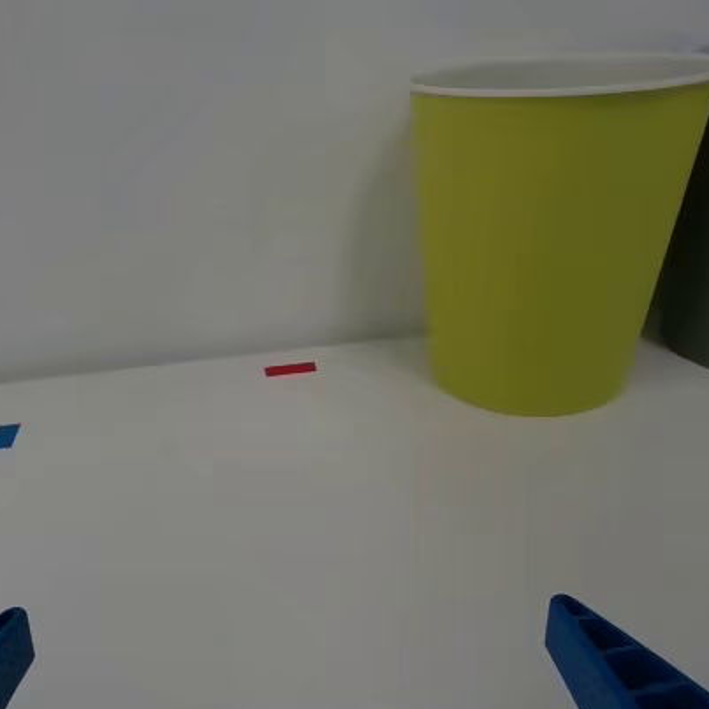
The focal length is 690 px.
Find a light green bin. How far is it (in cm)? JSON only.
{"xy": [555, 238], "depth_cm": 44.4}
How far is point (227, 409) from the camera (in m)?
0.58
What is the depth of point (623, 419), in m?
0.52
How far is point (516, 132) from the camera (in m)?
0.41
